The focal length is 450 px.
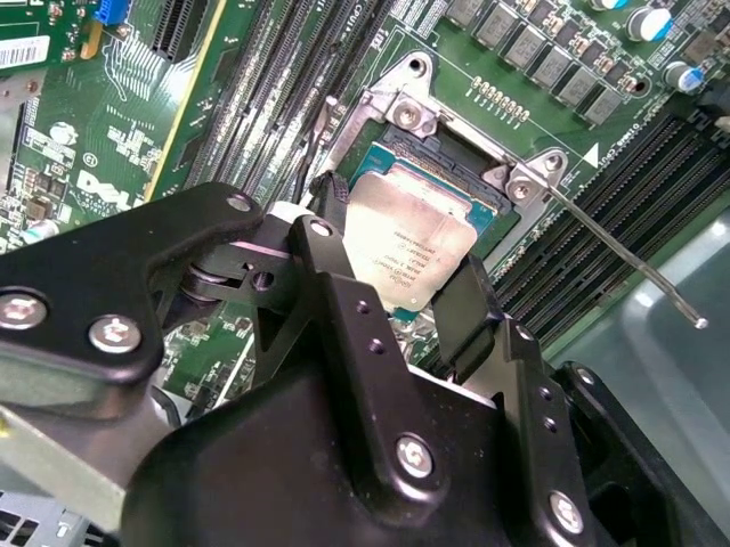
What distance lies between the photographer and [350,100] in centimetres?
14.6

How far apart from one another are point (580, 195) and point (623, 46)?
0.05 meters

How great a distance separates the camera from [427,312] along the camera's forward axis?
0.19m

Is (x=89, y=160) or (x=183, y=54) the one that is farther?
(x=89, y=160)

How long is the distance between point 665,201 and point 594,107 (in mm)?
45

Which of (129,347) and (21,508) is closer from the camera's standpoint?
(129,347)

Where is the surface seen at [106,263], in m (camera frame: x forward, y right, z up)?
(0.073, -0.042, 0.001)

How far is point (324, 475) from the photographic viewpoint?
6.2 centimetres

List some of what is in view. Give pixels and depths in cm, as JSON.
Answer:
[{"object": "thin lever", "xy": [622, 252], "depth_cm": 16.6}, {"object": "socket", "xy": [436, 163], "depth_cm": 15.3}]

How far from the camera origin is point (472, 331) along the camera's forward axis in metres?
0.13

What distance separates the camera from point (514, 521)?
6.8 centimetres

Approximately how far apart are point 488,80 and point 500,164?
0.091ft

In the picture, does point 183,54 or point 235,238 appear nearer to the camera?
point 235,238

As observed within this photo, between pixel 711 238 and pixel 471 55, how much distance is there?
11.1cm

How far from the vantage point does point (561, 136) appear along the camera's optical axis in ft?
0.49

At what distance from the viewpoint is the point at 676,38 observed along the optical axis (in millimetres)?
132

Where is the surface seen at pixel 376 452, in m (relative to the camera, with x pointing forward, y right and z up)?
(0.061, 0.002, -0.025)

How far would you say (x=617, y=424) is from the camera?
10.3cm
